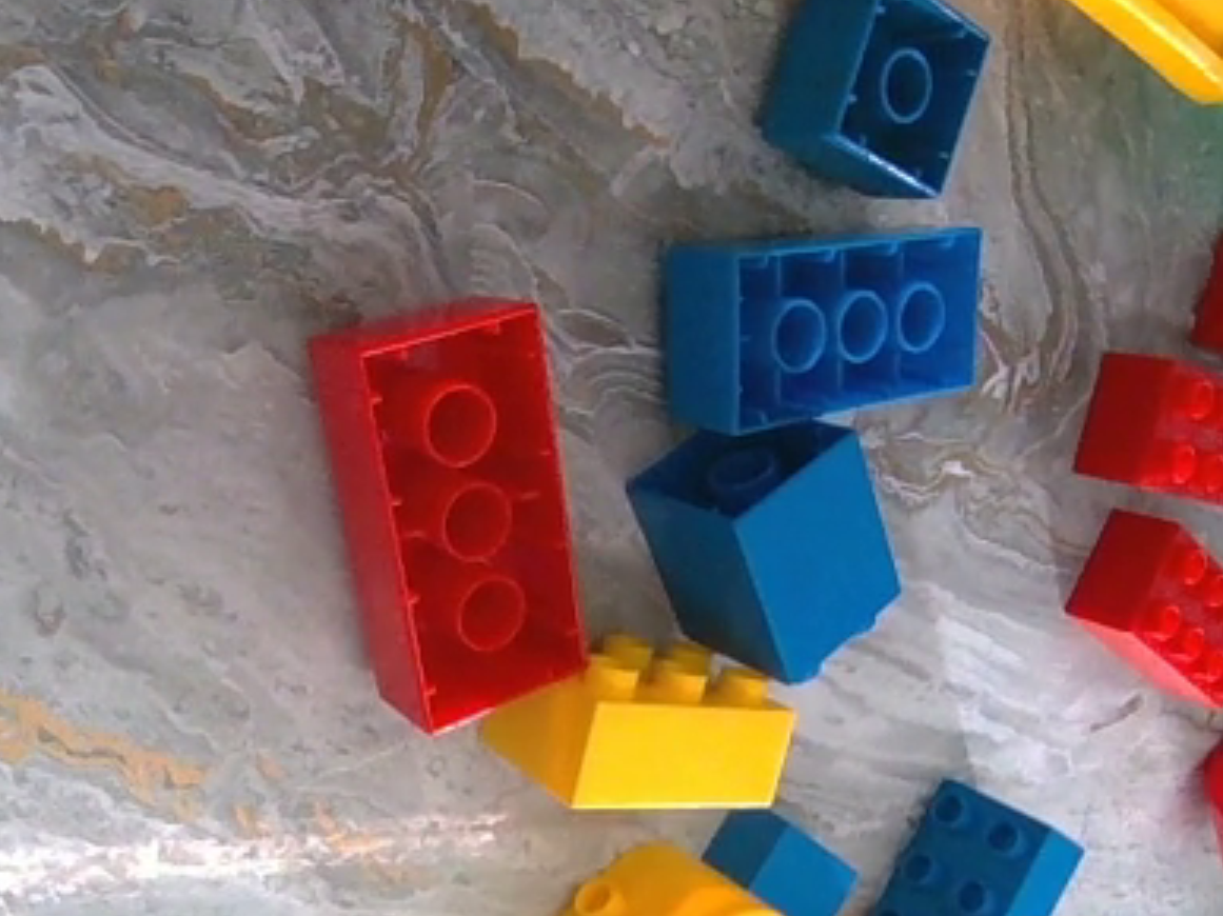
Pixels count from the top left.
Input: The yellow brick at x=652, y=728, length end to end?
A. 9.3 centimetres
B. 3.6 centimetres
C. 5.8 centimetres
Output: C
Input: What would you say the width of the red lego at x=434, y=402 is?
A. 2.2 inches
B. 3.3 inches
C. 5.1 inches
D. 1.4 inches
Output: D
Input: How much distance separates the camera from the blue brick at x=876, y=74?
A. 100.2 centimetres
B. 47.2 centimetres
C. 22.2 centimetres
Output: C
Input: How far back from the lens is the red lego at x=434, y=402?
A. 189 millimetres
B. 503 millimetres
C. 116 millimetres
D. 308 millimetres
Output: A
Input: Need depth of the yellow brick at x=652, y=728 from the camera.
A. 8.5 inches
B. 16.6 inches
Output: A
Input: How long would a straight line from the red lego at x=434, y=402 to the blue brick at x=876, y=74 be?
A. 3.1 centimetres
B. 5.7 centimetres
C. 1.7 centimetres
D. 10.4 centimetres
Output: D
